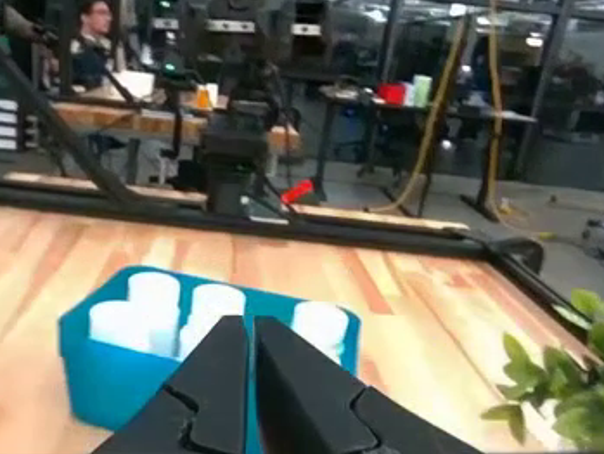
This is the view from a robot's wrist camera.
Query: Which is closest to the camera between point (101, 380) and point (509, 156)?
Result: point (101, 380)
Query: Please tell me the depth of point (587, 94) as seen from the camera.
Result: approximately 174.7 inches
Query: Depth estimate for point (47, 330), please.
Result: approximately 17.4 inches
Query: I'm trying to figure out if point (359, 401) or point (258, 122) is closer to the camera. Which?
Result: point (359, 401)
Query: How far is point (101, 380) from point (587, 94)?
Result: approximately 186.8 inches
